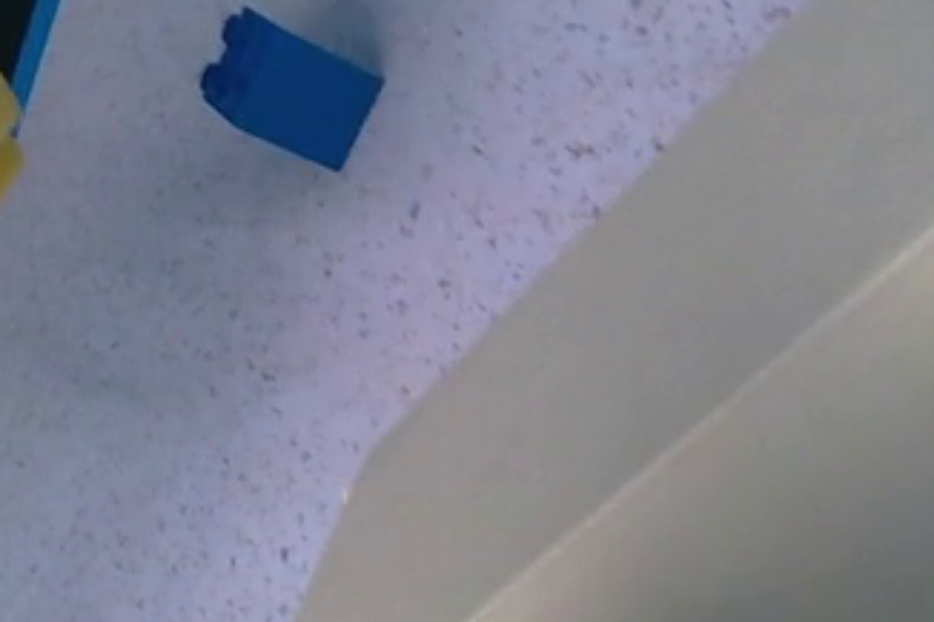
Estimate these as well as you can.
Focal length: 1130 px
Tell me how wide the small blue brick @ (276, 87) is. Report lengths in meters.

Close to 0.031 meters.

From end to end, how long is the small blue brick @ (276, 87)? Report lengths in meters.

That's around 0.046 meters.

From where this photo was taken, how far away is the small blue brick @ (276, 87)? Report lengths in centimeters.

Estimated at 32.8 centimeters.

